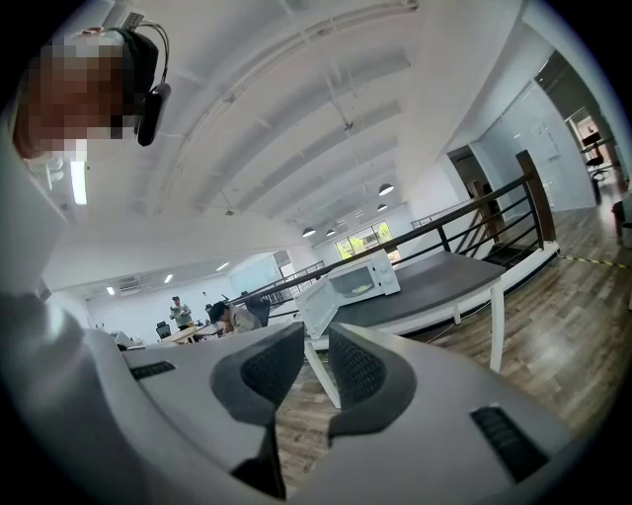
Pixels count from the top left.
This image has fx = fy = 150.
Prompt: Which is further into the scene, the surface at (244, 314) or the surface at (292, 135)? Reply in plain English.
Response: The surface at (292, 135) is the farther one.

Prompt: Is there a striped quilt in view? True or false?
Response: False.

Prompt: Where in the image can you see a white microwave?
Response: (361, 278)

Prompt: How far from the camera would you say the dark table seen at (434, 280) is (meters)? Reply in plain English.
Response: Approximately 0.74 meters.

